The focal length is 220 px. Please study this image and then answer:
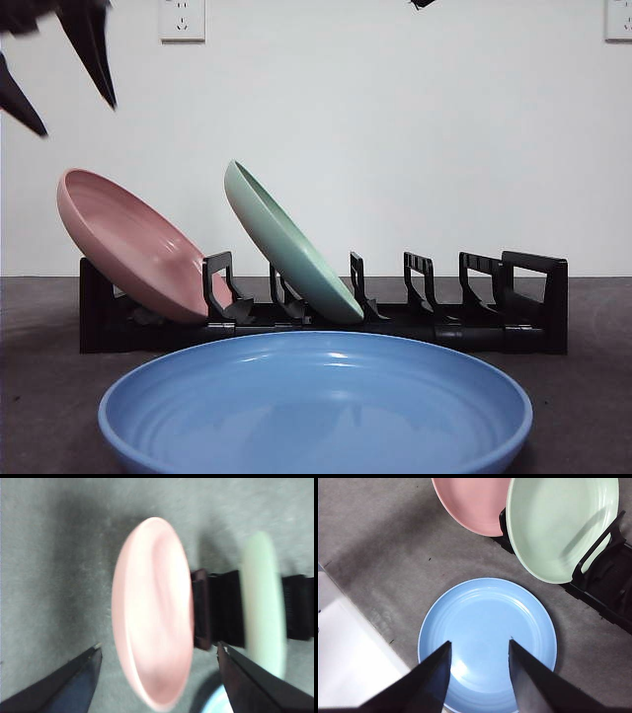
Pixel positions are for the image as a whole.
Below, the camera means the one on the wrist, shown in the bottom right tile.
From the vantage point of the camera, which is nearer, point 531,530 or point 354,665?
point 531,530

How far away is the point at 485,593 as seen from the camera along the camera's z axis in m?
0.358

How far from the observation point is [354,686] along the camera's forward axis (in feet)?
1.147

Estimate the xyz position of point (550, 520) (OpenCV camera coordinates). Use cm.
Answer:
(10.2, -10.6, 31.6)

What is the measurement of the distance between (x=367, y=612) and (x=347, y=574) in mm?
96

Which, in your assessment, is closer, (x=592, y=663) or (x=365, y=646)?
(x=592, y=663)

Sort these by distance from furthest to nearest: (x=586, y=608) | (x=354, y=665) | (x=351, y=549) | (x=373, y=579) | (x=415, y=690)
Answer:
1. (x=351, y=549)
2. (x=373, y=579)
3. (x=354, y=665)
4. (x=586, y=608)
5. (x=415, y=690)

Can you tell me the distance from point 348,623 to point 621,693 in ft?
1.421

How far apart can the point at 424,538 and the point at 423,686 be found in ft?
1.258

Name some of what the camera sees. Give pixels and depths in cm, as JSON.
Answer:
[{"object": "blue plate", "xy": [487, 620], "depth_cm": 34.8}, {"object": "green plate", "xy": [558, 527], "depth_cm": 32.5}]

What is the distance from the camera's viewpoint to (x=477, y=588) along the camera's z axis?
14.11 inches

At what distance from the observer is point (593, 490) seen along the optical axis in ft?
1.080

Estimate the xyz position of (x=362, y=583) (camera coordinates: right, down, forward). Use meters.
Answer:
(-0.217, -0.020, 0.412)

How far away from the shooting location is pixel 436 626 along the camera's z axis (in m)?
0.352

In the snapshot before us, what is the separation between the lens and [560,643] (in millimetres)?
325

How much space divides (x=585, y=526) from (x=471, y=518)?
0.179 meters

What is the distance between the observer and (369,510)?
470mm

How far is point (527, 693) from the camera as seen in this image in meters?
0.086
